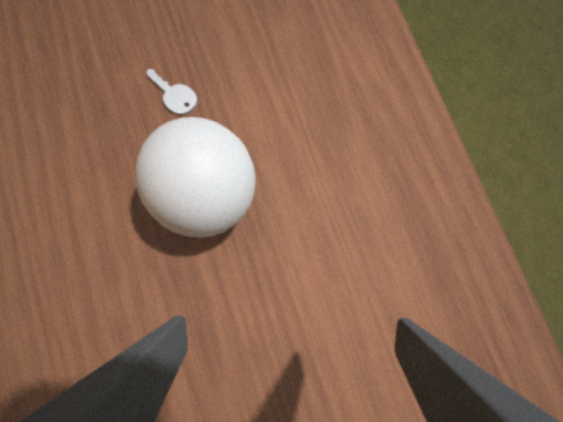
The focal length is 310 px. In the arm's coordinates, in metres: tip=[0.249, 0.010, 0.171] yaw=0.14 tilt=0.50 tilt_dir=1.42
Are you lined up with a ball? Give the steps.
Ball: at (194, 176)
Where the gripper would land: (270, 327)
Error right in the image ~ -0.043 m
Error up in the image ~ 0.073 m
Image right, in the arm's axes = (cos(yaw), sin(yaw)) = (cos(0.14), sin(0.14)) = (0.990, 0.140)
Image up, in the arm's axes = (-sin(yaw), cos(yaw)) = (-0.140, 0.990)
Move = error right * image right + error up * image up = -0.043 * (0.990, 0.140) + 0.073 * (-0.140, 0.990) = (-0.053, 0.066) m
Goal = tip + move = (0.249, 0.010) + (-0.053, 0.066) = (0.196, 0.076) m
Distance to move = sqrt((-0.053)**2 + 0.066**2) = 0.085 m
Lined up (within 0.02 m)? 0.085 >= 0.02, so no
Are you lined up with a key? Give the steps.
Key: at (175, 95)
Where the gripper would land: (270, 327)
Error right in the image ~ -0.071 m
Error up in the image ~ 0.162 m
Image right, in the arm's axes = (cos(yaw), sin(yaw)) = (cos(0.14), sin(0.14)) = (0.990, 0.140)
Image up, in the arm's axes = (-sin(yaw), cos(yaw)) = (-0.140, 0.990)
Move = error right * image right + error up * image up = -0.071 * (0.990, 0.140) + 0.162 * (-0.140, 0.990) = (-0.093, 0.150) m
Goal = tip + move = (0.249, 0.010) + (-0.093, 0.150) = (0.156, 0.160) m
Distance to move = sqrt((-0.093)**2 + 0.150**2) = 0.176 m
Lined up (within 0.02 m)? 0.176 >= 0.02, so no
